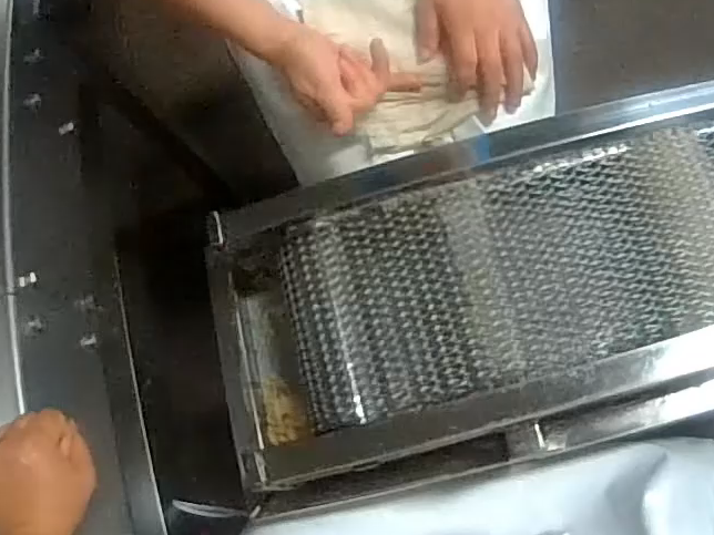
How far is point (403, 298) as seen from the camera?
18.94 inches

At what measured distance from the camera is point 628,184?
0.47 m

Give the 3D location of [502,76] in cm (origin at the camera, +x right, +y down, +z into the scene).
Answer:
(13.6, -18.1, 61.5)

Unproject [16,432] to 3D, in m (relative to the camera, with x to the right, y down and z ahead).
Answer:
(-0.240, 0.112, 0.426)

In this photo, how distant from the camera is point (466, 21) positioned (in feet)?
1.96

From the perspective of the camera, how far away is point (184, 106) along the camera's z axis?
0.95m

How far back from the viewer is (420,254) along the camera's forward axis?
0.49m

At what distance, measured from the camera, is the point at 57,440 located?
0.44 meters

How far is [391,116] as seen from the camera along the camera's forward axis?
0.65 m

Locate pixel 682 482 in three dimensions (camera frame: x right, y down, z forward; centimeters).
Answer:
(29.6, 18.8, 54.3)

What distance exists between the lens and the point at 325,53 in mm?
583

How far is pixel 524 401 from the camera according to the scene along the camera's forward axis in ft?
1.47
